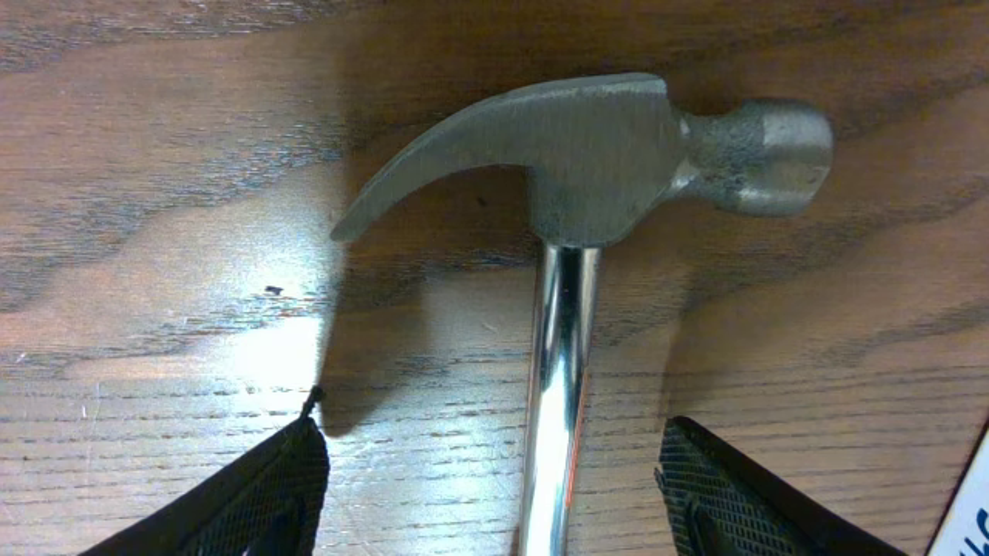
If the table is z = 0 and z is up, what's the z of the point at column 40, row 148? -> 0.0 cm.
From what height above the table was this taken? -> 8.1 cm.
